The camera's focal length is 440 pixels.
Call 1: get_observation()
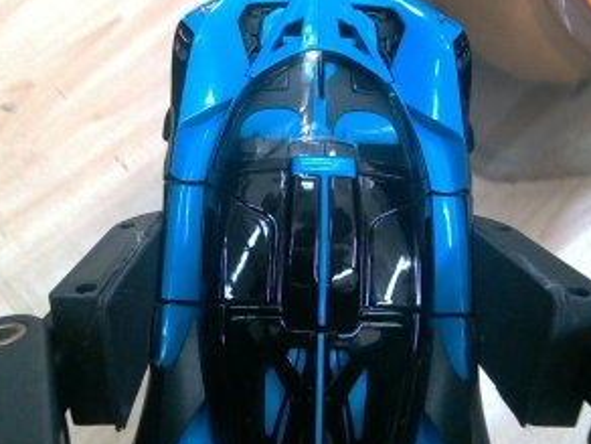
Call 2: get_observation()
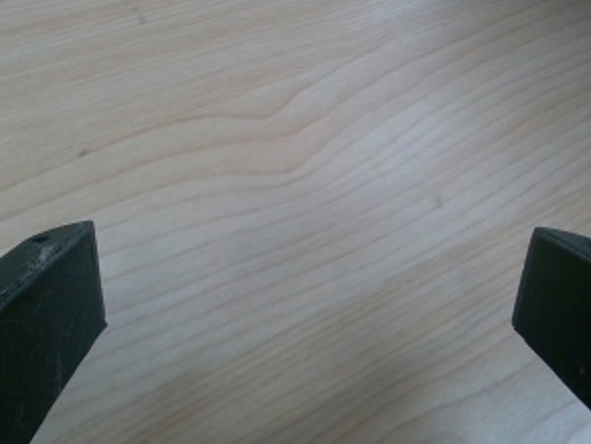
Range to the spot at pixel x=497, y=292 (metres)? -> The camera depth at the spot at pixel x=497, y=292 is 0.134 meters.
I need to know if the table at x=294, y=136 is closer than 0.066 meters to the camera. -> Nope.
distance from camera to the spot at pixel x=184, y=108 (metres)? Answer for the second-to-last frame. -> The z-distance from the camera to the spot at pixel x=184, y=108 is 0.081 meters.
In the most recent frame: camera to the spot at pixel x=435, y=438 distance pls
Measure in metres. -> The spot at pixel x=435, y=438 is at a depth of 0.114 meters.
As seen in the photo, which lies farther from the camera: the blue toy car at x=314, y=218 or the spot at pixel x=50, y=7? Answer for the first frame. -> Comparing the spot at pixel x=50, y=7 and the blue toy car at x=314, y=218, the more distant object is the spot at pixel x=50, y=7.
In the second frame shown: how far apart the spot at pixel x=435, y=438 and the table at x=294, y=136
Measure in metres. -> The actual distance between the spot at pixel x=435, y=438 and the table at x=294, y=136 is close to 0.102 meters.
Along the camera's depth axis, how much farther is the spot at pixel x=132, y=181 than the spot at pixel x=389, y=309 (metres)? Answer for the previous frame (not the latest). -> The depth of the spot at pixel x=132, y=181 exceeds that of the spot at pixel x=389, y=309 by 0.176 meters.
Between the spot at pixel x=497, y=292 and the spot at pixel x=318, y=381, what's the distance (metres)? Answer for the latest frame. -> The 3D distance between the spot at pixel x=497, y=292 and the spot at pixel x=318, y=381 comes to 0.060 meters.
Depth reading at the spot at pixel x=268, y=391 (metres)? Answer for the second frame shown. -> Looking through the camera, the spot at pixel x=268, y=391 is about 0.116 meters away.
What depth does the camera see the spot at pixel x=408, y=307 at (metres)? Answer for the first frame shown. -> Measured from the camera, the spot at pixel x=408, y=307 is 0.076 meters away.
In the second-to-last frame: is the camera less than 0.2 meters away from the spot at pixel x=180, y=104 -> Yep.
